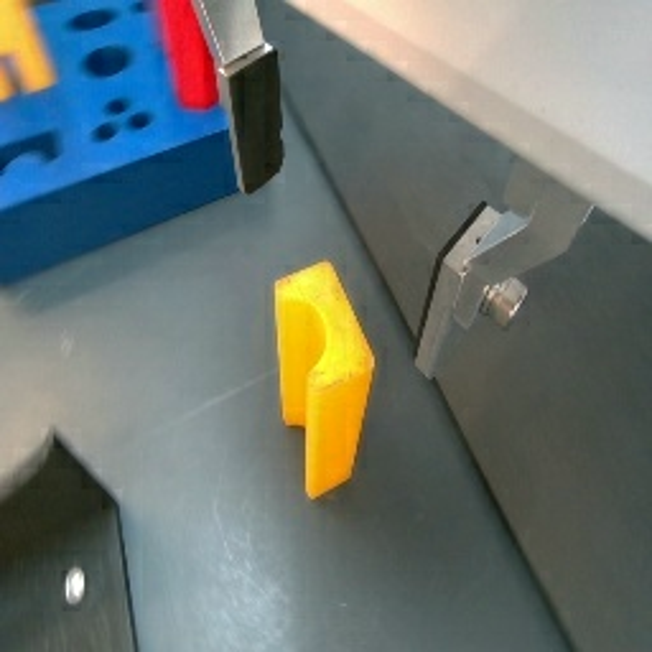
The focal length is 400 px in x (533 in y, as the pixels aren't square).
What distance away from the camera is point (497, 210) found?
9.95 inches

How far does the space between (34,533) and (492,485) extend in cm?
25.4

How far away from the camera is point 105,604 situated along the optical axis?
0.205m

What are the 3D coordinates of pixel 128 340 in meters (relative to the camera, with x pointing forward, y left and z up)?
(0.285, 0.137, -0.008)

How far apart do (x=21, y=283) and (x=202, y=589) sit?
0.755 feet

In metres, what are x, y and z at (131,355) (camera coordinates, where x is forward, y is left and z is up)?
(0.279, 0.132, -0.016)

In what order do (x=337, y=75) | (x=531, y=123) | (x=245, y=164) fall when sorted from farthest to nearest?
(x=337, y=75) → (x=245, y=164) → (x=531, y=123)

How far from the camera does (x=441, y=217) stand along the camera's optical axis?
10.89 inches

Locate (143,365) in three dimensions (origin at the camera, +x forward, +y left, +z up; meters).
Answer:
(0.276, 0.122, -0.021)

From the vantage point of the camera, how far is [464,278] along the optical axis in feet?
0.346

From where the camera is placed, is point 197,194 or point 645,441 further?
point 197,194

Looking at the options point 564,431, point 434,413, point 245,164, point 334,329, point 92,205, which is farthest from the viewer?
point 92,205

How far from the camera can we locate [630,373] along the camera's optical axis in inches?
7.76

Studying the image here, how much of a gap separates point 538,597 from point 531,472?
0.051m

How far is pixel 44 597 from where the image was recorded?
0.206m

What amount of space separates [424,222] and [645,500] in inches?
6.82

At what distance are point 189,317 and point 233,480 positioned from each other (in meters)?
0.102

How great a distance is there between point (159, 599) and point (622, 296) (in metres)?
0.272

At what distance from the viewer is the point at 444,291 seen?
0.370 ft

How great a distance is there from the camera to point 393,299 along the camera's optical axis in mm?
307

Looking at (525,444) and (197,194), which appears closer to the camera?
(525,444)

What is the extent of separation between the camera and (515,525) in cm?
22.5

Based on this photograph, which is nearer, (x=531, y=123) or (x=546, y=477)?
(x=531, y=123)
